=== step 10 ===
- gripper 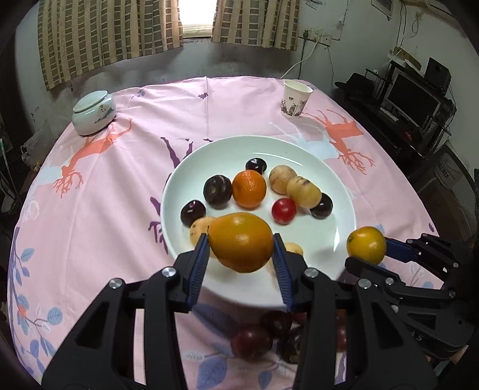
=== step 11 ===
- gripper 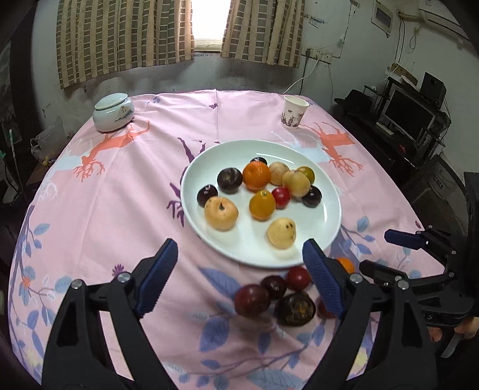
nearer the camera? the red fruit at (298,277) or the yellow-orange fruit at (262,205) The red fruit.
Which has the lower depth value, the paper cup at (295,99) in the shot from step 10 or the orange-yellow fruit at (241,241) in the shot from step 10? The orange-yellow fruit.
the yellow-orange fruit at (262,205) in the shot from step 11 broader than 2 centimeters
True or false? True.
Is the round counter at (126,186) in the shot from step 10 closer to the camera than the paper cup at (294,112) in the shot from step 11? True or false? True.
